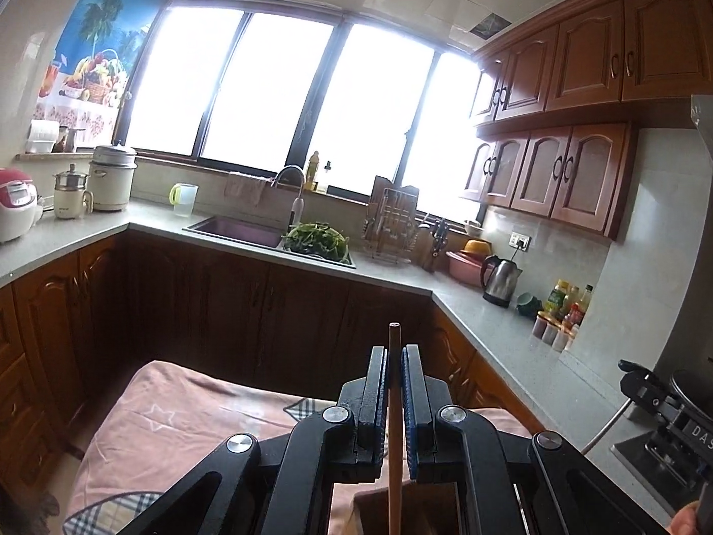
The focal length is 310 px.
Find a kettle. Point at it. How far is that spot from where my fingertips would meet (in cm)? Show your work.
Where the fingertips would meet: pixel (390, 356), depth ≈ 13.1 cm
Kettle: pixel (503, 277), depth ≈ 146.9 cm
Forward = object depth - fingertip depth = 146.9 - 13.1 = 133.8 cm
Right of the fingertips ≈ 55.0 cm
Down from the fingertips ≈ -2.2 cm
Straight-line distance = sqrt(forward^2 + right^2 + down^2) = sqrt(133.8^2 + 55.0^2 + (-2.2)^2) = 144.7 cm
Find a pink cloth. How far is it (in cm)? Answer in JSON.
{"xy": [173, 414], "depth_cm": 37.1}
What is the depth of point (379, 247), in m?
1.669
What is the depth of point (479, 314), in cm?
124.3
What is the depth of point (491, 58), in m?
1.506
